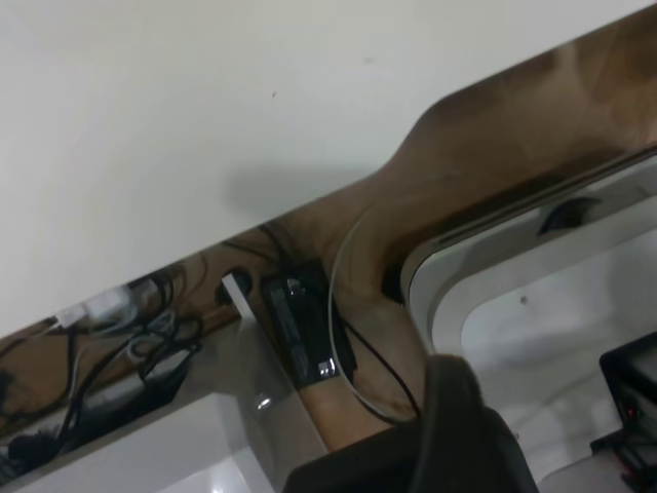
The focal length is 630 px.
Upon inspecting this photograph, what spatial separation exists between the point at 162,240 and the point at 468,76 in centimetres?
21.0

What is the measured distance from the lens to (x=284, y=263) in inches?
46.52

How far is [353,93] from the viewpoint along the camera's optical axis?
0.377 m

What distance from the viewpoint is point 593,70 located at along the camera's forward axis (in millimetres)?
1156

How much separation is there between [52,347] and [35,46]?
2.952 ft

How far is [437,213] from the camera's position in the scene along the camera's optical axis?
1.185m

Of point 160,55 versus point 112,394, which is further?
point 112,394

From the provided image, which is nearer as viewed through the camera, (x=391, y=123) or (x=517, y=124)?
(x=391, y=123)

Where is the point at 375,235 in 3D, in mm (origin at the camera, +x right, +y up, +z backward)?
(75, 35, -1186)

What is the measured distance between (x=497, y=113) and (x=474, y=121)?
1.72 inches

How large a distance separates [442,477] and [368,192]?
1.094 m

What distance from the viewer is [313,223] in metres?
1.172

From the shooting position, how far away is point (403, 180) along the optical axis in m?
1.168

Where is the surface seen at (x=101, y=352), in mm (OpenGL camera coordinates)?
(-427, -180, -1155)

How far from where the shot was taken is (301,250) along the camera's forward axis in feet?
3.872

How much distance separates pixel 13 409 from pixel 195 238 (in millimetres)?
964

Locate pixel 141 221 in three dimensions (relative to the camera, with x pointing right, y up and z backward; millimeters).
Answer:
(-119, 20, -386)

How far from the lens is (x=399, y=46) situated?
1.224 ft

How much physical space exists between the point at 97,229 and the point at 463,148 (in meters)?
0.887

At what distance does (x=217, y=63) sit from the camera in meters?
0.371
